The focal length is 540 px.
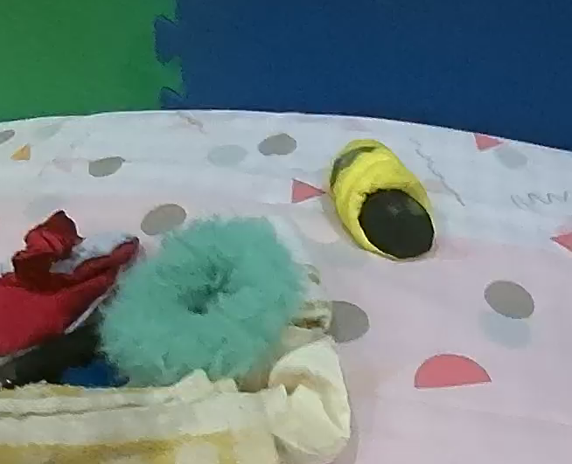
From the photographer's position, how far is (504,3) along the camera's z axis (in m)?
0.396

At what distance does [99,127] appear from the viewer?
19.11 inches

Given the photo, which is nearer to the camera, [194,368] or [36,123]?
[194,368]

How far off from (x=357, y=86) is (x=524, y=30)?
152 millimetres

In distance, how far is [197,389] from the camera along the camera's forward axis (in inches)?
7.59

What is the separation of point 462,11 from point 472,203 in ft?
0.561

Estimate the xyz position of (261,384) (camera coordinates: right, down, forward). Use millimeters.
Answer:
(-10, 62, 215)

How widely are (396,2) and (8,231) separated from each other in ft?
1.136

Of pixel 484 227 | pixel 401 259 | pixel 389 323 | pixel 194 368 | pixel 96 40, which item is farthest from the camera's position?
pixel 96 40

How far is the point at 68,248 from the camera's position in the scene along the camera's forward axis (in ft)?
0.836

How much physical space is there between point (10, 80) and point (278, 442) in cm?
50.3

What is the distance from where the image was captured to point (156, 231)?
0.349 m

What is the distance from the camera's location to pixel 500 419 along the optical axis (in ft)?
0.740

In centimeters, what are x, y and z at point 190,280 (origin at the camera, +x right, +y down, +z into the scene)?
(-4.0, 1.9, 22.4)

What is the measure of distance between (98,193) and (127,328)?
0.210m

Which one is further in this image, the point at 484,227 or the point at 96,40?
the point at 96,40

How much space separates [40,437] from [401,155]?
344 millimetres

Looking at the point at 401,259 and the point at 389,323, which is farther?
the point at 401,259

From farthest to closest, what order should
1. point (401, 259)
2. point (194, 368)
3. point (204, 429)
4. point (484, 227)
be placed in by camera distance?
point (484, 227)
point (401, 259)
point (194, 368)
point (204, 429)

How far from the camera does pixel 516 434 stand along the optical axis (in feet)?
0.716

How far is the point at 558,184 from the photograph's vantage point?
0.398 metres

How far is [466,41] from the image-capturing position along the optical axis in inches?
16.59

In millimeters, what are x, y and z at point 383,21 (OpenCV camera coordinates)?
(75, -183, 430)
